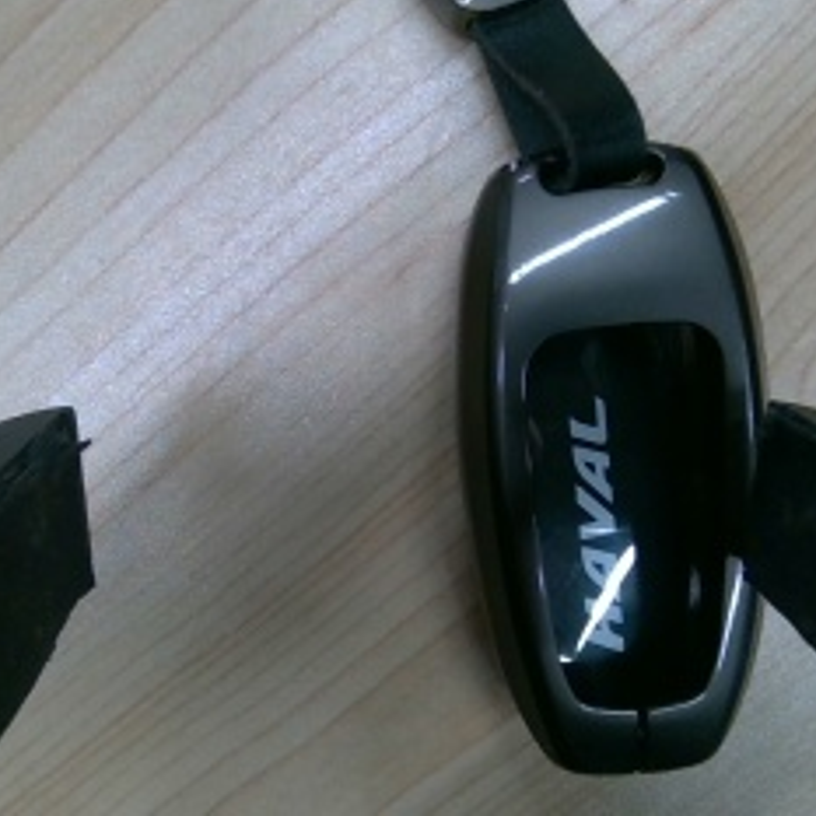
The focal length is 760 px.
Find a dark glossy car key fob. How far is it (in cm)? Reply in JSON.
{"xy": [611, 397], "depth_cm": 10.7}
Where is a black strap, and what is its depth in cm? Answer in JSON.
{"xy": [565, 96], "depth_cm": 9.7}
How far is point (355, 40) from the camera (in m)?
0.11
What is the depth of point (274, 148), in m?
0.12
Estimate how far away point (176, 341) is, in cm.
12.1
